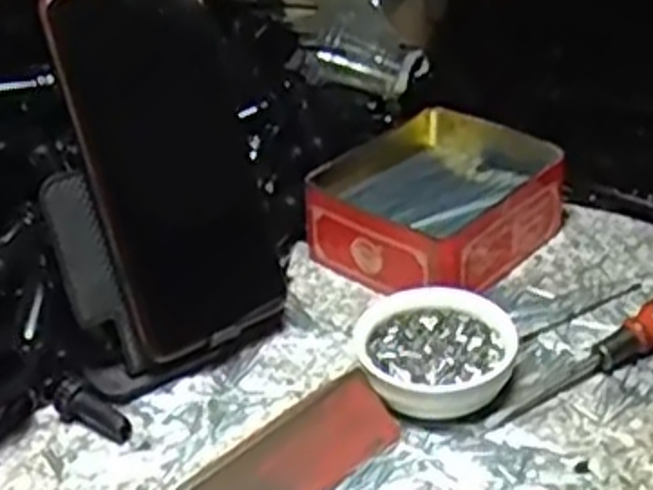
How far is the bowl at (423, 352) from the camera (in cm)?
47.5
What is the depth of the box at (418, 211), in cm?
57.4
